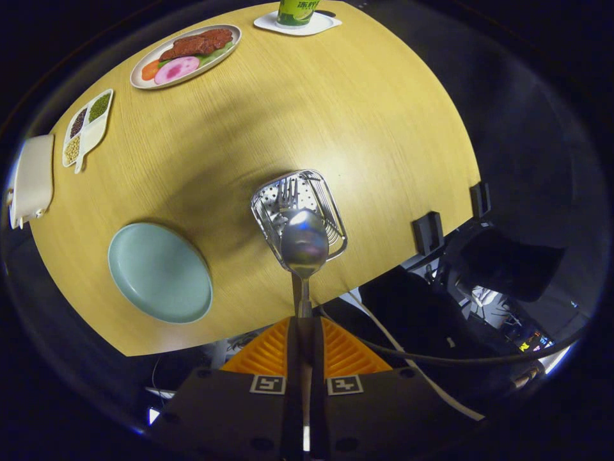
Give me the range from the camera to the wooden table near column 292, row 116.
A. 65 centimeters
B. 104 centimeters
C. 41 centimeters
D. 25 centimeters

D

Next, the distance between the fork near column 287, row 194 and the wooden table near column 292, row 116.
A. 70 centimeters
B. 40 centimeters
C. 13 centimeters
D. 23 centimeters

C

The metal spoon near column 304, row 243 nearer to the lens than the pale green plate near column 160, row 271?
A. Yes
B. No

A

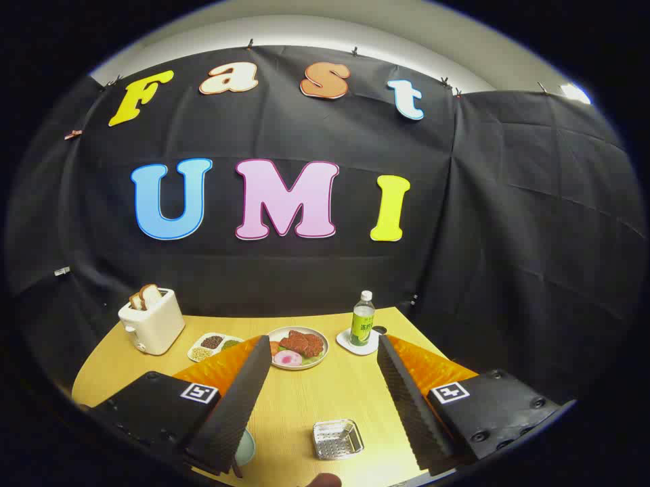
Give me the range from the camera to the yellow table near column 303, row 399.
A. 71 centimeters
B. 39 centimeters
C. 242 centimeters
D. 131 centimeters

B

Next, the distance between the green bottle near column 363, row 319 and the yellow table near column 303, row 399.
A. 62 centimeters
B. 29 centimeters

B

The surface at column 399, row 130 nearer to the lens than the green bottle near column 363, row 319?
A. No
B. Yes

A

